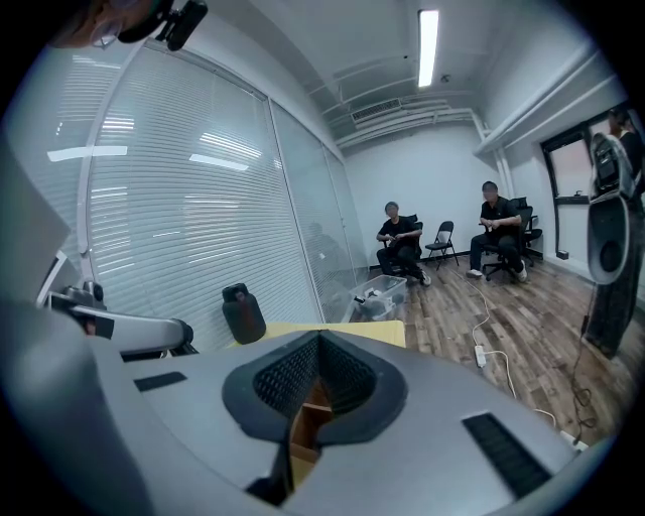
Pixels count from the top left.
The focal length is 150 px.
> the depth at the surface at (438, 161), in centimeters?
207.7
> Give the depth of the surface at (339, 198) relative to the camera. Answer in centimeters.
204.5
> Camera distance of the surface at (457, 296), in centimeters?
140.5
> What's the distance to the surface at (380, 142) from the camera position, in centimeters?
244.3
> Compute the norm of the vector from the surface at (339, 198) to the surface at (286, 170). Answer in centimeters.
111.1
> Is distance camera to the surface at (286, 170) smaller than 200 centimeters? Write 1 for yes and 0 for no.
1
